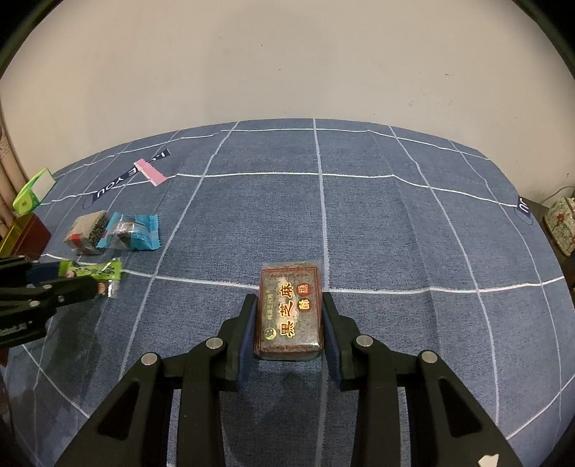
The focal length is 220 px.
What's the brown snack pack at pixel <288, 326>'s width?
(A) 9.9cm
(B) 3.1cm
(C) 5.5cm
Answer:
(B)
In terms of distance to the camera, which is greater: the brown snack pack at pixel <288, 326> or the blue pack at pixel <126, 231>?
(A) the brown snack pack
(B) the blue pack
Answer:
(B)
